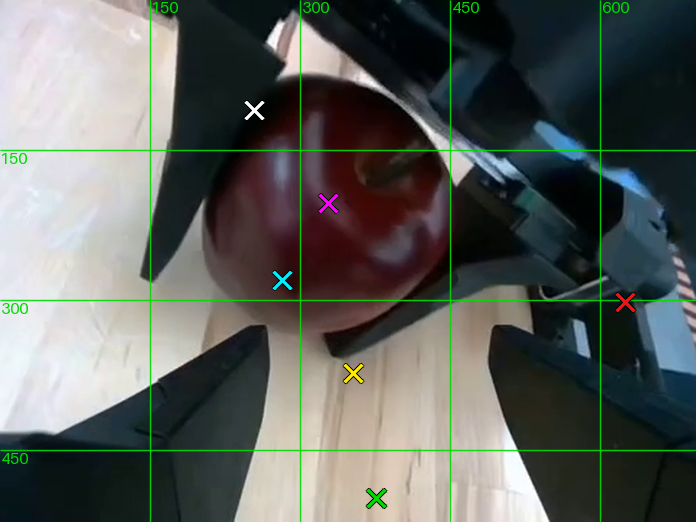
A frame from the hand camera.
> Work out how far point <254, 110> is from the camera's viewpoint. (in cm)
Approximately 11.0 centimeters.
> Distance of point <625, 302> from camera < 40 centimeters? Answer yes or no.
Yes.
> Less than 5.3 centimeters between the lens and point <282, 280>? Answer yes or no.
No.
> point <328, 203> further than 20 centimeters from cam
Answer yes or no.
No.
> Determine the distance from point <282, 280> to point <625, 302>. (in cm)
Approximately 14.7 centimeters.
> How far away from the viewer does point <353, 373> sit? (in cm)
Approximately 16.5 centimeters.
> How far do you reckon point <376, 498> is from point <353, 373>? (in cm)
Approximately 4.0 centimeters.
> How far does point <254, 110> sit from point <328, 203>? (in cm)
Approximately 2.9 centimeters.
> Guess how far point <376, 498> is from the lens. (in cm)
Approximately 14.9 centimeters.
